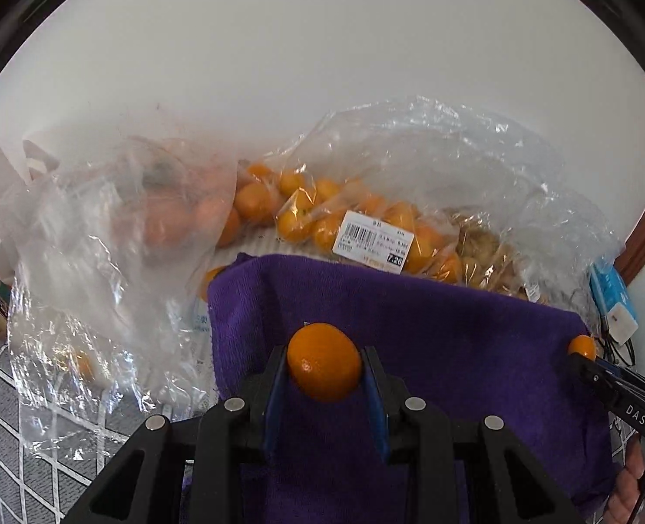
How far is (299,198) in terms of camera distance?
8.23 inches

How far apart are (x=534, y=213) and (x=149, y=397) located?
14.55 inches

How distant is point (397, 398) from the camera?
0.249 ft

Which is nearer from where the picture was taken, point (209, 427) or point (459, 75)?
point (209, 427)

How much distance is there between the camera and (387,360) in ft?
0.51

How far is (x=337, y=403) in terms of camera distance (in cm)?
13.3

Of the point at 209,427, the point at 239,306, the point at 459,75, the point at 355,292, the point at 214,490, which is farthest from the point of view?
the point at 459,75

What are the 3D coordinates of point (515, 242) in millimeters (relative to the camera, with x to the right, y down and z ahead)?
(193, -25, 217)

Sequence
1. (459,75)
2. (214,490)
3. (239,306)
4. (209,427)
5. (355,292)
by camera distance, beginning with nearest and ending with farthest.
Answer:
(214,490) < (209,427) < (239,306) < (355,292) < (459,75)

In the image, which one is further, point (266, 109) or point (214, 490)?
point (266, 109)

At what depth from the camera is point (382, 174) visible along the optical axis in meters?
0.22

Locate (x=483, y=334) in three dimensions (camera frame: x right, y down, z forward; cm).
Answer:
(12.7, 5.4, 17.8)

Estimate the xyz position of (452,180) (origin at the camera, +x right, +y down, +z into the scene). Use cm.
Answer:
(12.4, -8.0, 22.6)

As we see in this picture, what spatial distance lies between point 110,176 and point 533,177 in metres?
0.33

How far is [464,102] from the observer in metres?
0.21

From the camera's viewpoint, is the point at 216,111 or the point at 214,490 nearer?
the point at 214,490

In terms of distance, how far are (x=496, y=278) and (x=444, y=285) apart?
0.08 metres

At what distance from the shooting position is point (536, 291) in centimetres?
19.9

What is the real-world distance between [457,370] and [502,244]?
0.445ft

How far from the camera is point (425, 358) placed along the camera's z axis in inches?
6.34

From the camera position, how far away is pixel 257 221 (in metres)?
0.22

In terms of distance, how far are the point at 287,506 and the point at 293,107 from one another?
30.8cm

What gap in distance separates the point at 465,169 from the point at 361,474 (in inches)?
10.25
